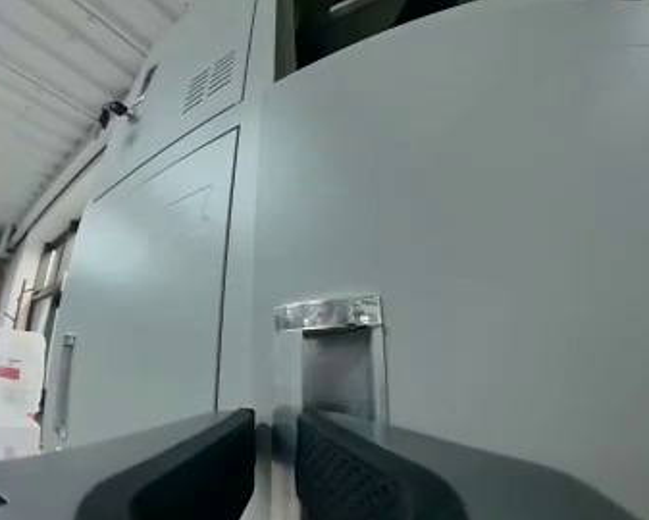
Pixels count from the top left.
Find how much deeper the spot at 54,168 is than the handle seen at 336,345 in this image. Give it in centimeters.
178.9 centimetres.
Determine whether the spot at 139,361 is located at a distance greater than 7 centimetres from the camera. Yes or no?
Yes.
Need depth of the spot at 64,407 from the camera. Give it in centimeters.
19.4 centimetres.
Please report the distance between the lens and the spot at 247,214. Give it in centimeters.
16.5 centimetres.
Find the depth of the spot at 422,289. Give it in centimeters.
12.3 centimetres.
Quick one: depth of the spot at 87,185? Give it in centimeters.
184.0 centimetres.
How far away from the viewer does the spot at 334,16 sit? Give it in centimeters.
30.3 centimetres.
